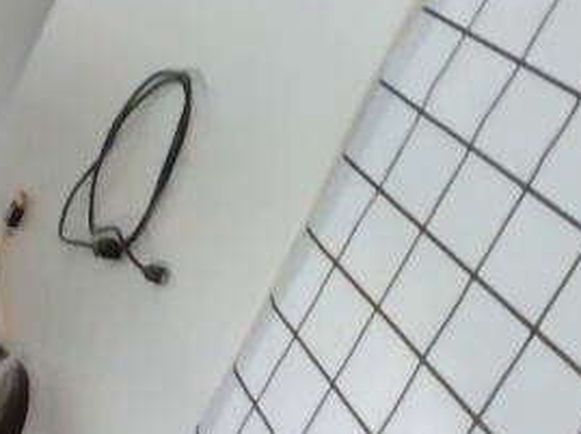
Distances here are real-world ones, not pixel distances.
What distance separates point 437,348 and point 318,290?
0.343 ft

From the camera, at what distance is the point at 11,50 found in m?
1.309

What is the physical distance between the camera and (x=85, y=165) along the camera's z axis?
3.054 ft

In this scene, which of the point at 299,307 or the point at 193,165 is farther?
the point at 193,165

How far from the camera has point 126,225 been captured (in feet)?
2.707

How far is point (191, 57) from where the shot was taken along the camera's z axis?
2.748 feet

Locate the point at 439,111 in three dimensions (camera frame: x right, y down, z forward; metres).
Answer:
(0.065, -0.046, 0.571)

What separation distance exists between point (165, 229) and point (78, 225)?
140mm

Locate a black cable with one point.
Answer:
(130, 178)

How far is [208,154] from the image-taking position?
0.763 meters

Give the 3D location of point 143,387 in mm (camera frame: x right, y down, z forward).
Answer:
(-82, 96, 725)

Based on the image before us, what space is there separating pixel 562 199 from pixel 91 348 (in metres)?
0.405

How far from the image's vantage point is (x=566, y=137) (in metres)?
0.491

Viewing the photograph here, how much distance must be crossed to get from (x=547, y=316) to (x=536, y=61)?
0.379ft

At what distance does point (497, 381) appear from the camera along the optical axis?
47.4 cm

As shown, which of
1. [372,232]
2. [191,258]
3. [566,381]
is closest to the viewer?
[566,381]

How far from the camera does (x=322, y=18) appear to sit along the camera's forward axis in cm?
70.0
